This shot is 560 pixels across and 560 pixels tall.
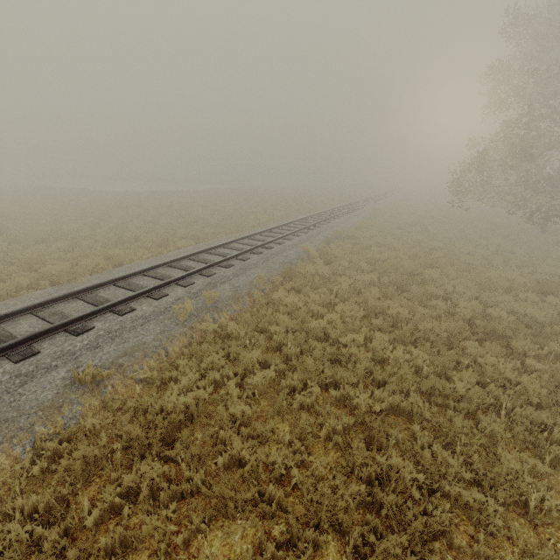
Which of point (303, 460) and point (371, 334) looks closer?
point (303, 460)

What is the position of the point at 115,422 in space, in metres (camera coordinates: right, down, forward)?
(-2.94, 2.54, 4.99)

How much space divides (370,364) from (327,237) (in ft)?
34.8

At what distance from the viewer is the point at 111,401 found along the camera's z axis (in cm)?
520

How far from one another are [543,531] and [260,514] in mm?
3769

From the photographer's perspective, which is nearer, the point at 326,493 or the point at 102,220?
the point at 326,493

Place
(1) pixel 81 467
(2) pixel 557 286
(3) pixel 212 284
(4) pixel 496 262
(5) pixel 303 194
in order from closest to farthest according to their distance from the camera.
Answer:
(1) pixel 81 467, (3) pixel 212 284, (2) pixel 557 286, (4) pixel 496 262, (5) pixel 303 194

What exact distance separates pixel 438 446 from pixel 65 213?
82.3 feet

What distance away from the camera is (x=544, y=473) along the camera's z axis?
14.6 ft

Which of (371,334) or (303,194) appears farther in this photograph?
(303,194)

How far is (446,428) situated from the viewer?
484cm

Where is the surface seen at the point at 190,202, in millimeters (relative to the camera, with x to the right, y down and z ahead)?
(-9820, -8478, 30656)

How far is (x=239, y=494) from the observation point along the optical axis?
12.5ft

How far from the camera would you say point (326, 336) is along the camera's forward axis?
7.79 metres

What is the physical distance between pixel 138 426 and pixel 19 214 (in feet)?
79.9

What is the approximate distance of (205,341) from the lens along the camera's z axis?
22.4 ft

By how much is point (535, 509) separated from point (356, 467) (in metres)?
2.46

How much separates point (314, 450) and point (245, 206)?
2592cm

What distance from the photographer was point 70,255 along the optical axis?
12.6 m

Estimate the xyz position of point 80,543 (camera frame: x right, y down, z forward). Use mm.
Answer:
(-2436, 3228, 3426)

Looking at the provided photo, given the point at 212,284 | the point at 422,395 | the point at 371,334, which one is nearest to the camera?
the point at 422,395

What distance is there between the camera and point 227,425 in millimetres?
4840
